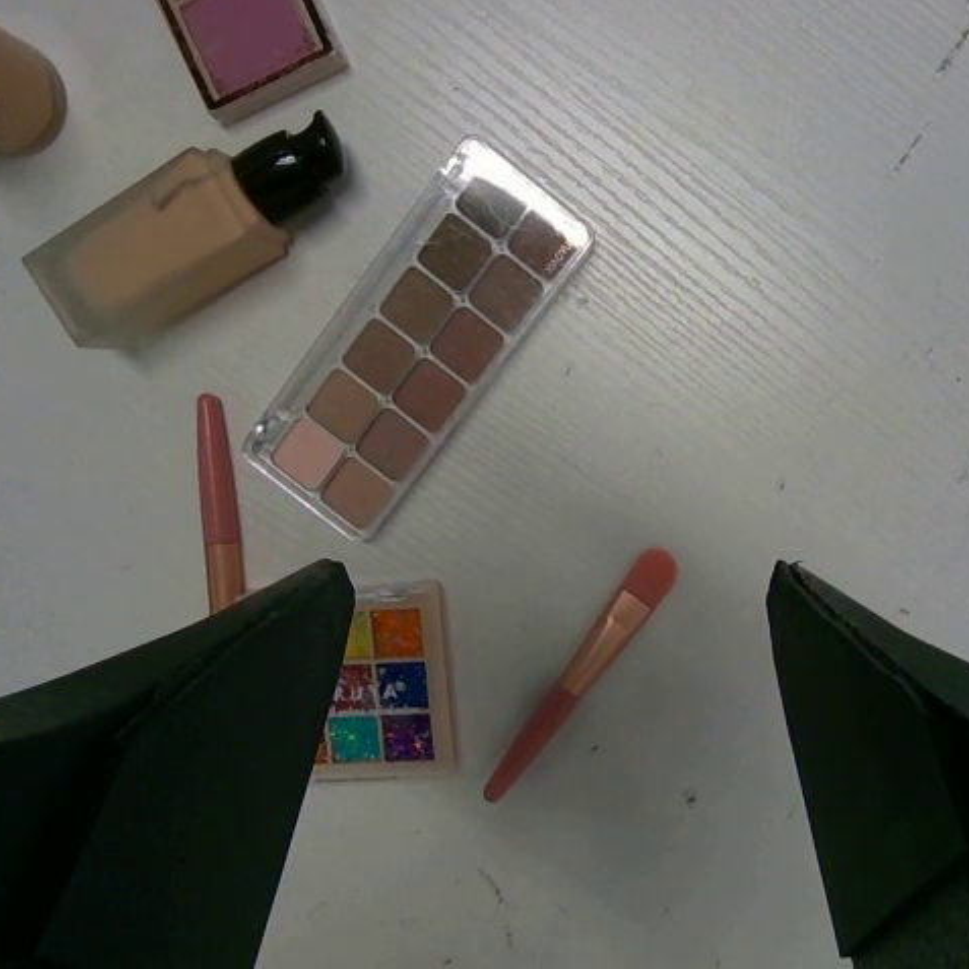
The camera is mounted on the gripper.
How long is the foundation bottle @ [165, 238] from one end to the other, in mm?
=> 102 millimeters.
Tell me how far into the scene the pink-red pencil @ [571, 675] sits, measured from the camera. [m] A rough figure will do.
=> 0.28 meters.
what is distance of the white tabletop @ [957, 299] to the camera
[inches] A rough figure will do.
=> 10 inches.
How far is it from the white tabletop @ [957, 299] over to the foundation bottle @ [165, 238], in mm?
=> 250 millimeters.
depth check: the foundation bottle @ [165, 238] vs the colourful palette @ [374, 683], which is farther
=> The colourful palette.
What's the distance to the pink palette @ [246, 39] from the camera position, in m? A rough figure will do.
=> 0.25 meters.
